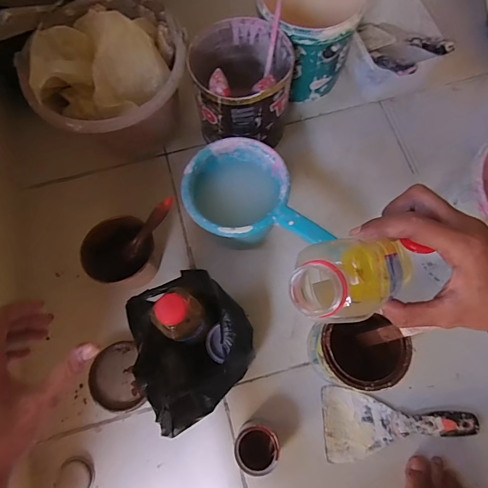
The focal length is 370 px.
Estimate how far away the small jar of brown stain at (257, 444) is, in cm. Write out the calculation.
Edges: (256, 419), (256, 476)
True size parallel to the image plane ~ 7.4 cm
Size in pixels = 476 - 419 = 57 px
Depth = focal length * true size / size in pixels = 370 * 7.4 / 57 = 48.0 cm
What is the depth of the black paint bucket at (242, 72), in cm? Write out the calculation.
Edges: (240, 16), (241, 137)
True size parallel to the image plane ~ 19.1 cm
Size in pixels = sqrt((241 - 240)**2 + (137 - 16)**2) = 121 px
Depth = focal length * true size / size in pixels = 370 * 19.1 / 121 = 58.4 cm
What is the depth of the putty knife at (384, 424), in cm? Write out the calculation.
Edges: (322, 423), (479, 423)
True size parallel to the image plane ~ 21.2 cm
Size in pixels = 479 - 322 = 157 px
Depth = focal length * true size / size in pixels = 370 * 21.2 / 157 = 50.0 cm
